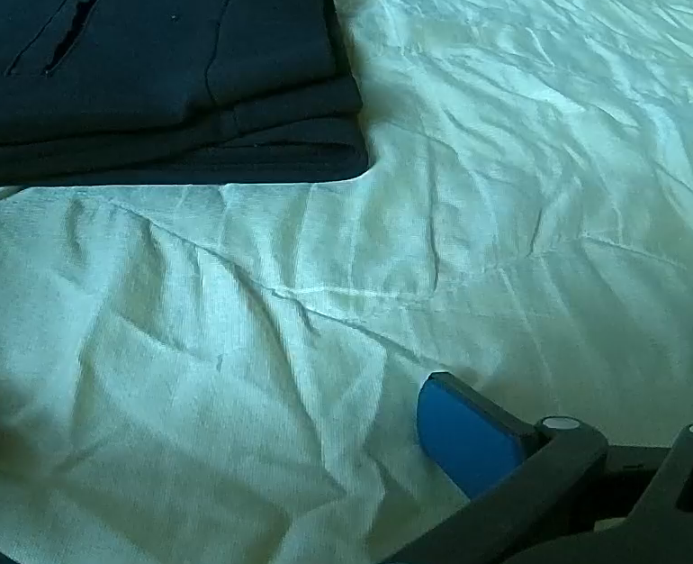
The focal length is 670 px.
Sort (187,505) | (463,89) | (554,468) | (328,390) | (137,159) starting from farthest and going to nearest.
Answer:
(463,89), (137,159), (328,390), (187,505), (554,468)

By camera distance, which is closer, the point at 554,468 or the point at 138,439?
the point at 554,468

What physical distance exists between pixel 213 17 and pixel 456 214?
0.121 meters

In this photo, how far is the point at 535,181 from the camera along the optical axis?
9.02 inches

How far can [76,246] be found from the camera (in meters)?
0.177

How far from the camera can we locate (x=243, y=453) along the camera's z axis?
0.454 ft

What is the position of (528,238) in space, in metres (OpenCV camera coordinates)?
(0.057, -0.013, 0.205)

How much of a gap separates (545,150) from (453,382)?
135mm

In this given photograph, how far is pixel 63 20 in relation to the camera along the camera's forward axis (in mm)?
236

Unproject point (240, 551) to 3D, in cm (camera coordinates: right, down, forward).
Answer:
(-1.8, 5.2, 12.2)

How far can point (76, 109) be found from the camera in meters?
0.191

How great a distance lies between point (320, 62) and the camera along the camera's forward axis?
0.206 meters

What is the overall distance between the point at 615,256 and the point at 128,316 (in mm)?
148

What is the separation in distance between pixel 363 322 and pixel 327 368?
0.062ft

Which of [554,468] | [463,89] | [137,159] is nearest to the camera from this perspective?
[554,468]

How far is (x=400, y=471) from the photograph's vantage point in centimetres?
14.1

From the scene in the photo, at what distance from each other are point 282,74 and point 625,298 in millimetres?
127

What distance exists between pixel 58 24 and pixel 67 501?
194 millimetres

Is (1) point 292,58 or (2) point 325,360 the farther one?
(1) point 292,58

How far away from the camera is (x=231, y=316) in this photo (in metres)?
0.167

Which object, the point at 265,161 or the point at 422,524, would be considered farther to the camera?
the point at 265,161

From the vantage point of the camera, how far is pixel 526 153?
24.2 cm

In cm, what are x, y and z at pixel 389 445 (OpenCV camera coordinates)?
(1.0, 3.6, 14.6)
